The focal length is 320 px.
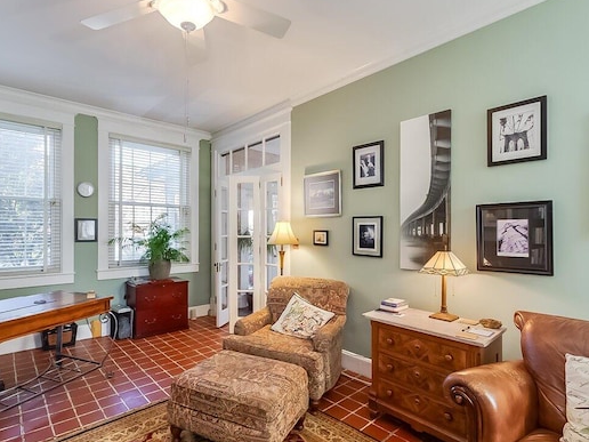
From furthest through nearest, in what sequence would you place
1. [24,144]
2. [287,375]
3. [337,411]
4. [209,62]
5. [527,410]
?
[24,144]
[209,62]
[337,411]
[287,375]
[527,410]

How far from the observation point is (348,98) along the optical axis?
10.7 ft

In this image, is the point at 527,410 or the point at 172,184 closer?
the point at 527,410

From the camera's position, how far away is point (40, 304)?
8.45 ft

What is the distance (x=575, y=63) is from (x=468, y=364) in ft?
6.24

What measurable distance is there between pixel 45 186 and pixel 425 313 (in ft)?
14.0

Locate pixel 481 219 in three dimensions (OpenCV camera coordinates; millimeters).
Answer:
(1306, -5, 2380)

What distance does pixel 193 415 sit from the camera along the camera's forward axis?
1.90m

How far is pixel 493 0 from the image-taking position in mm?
2262

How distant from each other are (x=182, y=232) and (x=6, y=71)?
2516mm

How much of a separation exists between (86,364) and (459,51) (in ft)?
14.3

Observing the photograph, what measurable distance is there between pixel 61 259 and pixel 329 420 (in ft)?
11.6

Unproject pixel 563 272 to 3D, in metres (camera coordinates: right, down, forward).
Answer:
(1.63, 0.32, 2.08)

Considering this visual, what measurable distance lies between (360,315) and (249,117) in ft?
9.48

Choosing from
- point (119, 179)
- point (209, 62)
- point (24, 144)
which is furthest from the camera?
point (119, 179)

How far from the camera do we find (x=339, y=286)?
120 inches

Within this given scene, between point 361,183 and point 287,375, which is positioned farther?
point 361,183

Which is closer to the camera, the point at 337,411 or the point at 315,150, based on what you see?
the point at 337,411

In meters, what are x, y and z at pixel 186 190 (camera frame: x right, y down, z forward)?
(-1.67, -0.47, 4.87)

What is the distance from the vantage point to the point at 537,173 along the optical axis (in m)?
2.19

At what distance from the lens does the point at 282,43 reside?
2.67 meters

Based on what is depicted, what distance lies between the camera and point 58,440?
197 centimetres

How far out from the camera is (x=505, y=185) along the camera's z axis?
231 cm
